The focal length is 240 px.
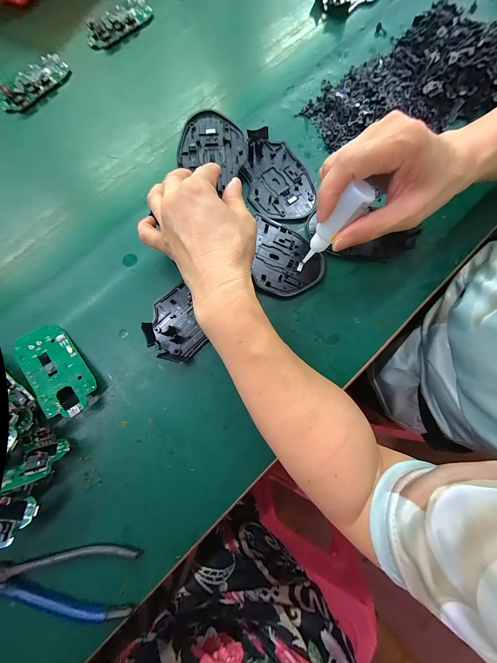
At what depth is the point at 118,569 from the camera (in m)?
0.206

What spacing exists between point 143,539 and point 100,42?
1.960ft

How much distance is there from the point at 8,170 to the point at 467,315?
578 mm

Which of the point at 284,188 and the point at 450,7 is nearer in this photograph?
the point at 284,188

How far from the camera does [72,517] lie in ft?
0.707

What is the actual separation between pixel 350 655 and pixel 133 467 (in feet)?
1.259

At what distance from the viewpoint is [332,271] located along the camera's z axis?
0.840 feet

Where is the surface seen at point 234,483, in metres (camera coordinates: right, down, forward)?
(-0.012, 0.144, 0.223)

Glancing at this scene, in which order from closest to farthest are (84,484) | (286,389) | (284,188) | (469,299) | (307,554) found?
(286,389)
(469,299)
(84,484)
(284,188)
(307,554)

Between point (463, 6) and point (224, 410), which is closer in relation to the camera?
point (224, 410)

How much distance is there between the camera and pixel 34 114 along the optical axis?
318 mm

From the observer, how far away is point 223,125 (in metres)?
0.266

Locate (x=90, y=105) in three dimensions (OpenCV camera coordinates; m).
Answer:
(-0.226, -0.325, 0.350)

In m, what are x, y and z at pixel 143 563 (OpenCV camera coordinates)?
(-0.091, 0.203, 0.207)

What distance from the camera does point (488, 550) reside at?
110 mm

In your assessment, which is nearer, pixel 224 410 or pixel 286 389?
pixel 286 389

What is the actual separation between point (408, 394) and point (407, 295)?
163 millimetres

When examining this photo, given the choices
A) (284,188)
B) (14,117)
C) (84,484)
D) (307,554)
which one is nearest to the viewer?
(84,484)

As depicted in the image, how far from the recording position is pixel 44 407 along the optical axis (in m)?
0.214

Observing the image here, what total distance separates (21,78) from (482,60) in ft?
1.829

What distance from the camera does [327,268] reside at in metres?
0.255

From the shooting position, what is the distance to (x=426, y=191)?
173 mm

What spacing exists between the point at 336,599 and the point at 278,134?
0.756 m
